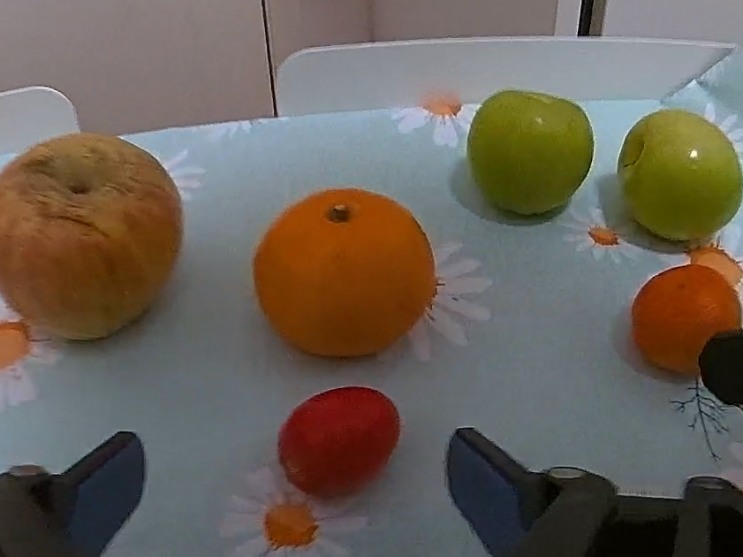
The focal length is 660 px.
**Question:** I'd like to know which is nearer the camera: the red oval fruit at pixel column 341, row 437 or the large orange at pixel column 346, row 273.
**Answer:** the red oval fruit

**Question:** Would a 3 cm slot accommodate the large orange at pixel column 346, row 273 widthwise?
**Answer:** no

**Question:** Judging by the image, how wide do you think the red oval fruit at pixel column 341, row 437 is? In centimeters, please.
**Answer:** 3.4 cm

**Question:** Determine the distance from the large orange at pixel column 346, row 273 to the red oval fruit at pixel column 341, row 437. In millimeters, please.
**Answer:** 50 mm

